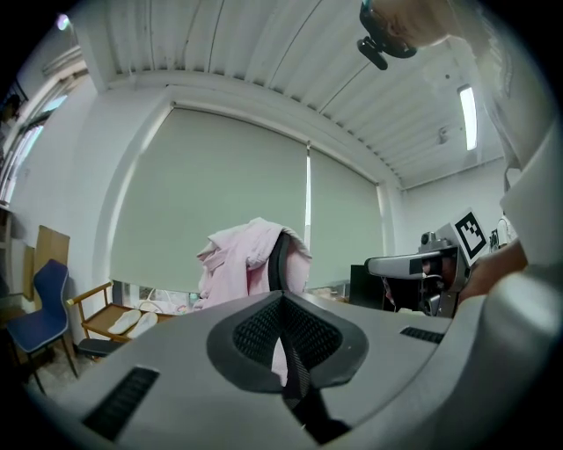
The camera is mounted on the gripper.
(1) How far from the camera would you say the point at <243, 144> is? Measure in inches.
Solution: 49.9 inches.
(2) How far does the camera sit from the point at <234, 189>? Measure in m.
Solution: Roughly 1.160 metres.
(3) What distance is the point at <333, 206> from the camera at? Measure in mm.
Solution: Roughly 1668 millimetres.
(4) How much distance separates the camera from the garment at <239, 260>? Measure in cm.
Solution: Estimated at 24.6 centimetres.
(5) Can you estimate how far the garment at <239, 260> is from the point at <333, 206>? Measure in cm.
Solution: Just about 165.3 centimetres.
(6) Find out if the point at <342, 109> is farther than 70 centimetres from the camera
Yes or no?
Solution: Yes.
